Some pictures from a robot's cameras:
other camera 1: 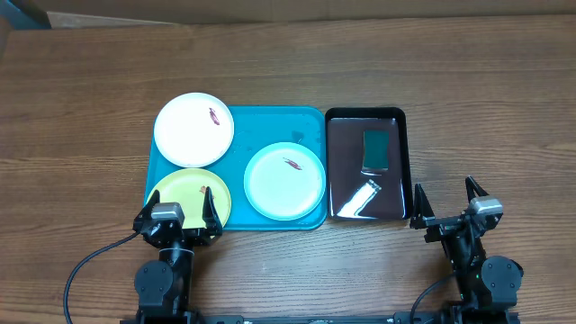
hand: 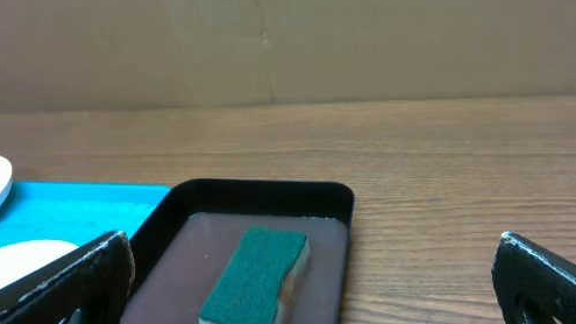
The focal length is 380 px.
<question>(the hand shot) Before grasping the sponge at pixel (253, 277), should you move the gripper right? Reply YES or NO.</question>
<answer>NO.</answer>
